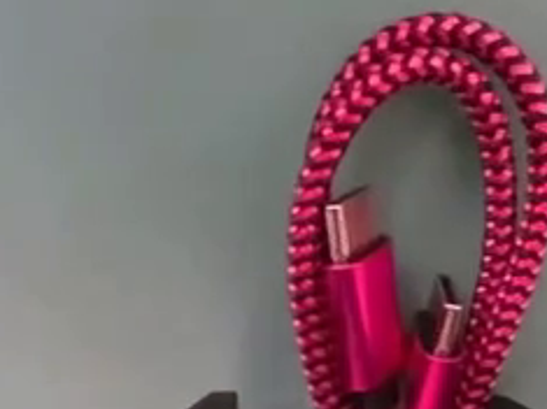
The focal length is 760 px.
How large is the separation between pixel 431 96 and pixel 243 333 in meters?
0.042

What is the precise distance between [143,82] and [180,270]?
2.6 cm

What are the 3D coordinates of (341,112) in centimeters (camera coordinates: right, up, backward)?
(0.7, 1.0, -8.4)

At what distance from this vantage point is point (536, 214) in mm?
84

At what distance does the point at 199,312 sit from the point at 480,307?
40 mm

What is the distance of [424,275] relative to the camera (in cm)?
9.6

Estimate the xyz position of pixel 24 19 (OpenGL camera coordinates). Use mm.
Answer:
(-31, 22, -97)

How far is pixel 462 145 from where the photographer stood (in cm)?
8.9

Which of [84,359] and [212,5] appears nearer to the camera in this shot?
[212,5]

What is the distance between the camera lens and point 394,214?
0.306 feet

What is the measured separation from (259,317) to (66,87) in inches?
1.56

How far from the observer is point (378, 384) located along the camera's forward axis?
9.2cm

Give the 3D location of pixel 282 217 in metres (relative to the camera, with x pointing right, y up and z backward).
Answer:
(0.001, -0.002, -0.099)

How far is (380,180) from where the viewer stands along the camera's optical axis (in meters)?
0.092

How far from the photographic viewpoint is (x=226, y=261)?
0.103m

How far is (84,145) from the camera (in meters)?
0.101

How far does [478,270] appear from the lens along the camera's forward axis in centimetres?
8.8

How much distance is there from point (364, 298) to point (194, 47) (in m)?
0.037
